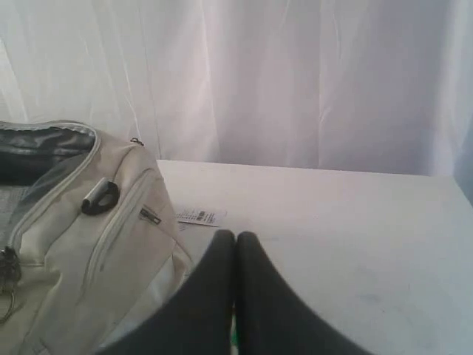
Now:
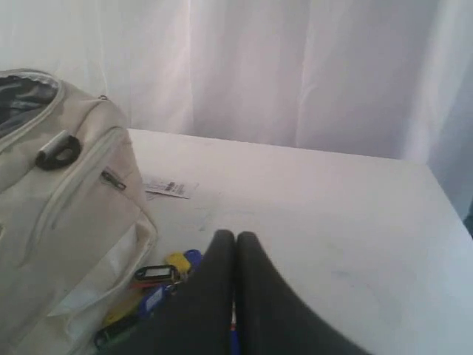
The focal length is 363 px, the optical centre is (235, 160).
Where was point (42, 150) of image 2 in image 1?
[86, 198]
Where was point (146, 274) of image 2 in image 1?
hidden
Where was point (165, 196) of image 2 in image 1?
[196, 225]
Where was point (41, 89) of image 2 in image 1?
[79, 137]
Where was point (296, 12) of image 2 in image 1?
[309, 40]
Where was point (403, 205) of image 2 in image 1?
[429, 222]
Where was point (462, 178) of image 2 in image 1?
out of view
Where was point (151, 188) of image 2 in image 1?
[183, 219]
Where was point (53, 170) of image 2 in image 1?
[97, 215]
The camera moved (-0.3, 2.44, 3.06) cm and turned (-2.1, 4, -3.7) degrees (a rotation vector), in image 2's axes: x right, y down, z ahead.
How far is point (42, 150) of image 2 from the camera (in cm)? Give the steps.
In image 1: (86, 198)
Lens distortion: small
Without the rotation = (86, 198) rotated by (2.1, -4, 3.7) degrees = (54, 175)
Parallax in y = 175 − 150 = 25 px
Pixels from centre = 175 − 160 = 15 px
Depth = (focal length × move down − pixels from centre × move ahead) / parallax = (363 × 2.44 − 15 × 3.06) / 25 = (885.72 − 45.9) / 25 = 839.82 / 25 = 33.6 cm
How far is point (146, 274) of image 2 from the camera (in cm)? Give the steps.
In image 1: hidden, so can't triangulate
Depth by eye ≈ 42.8 cm
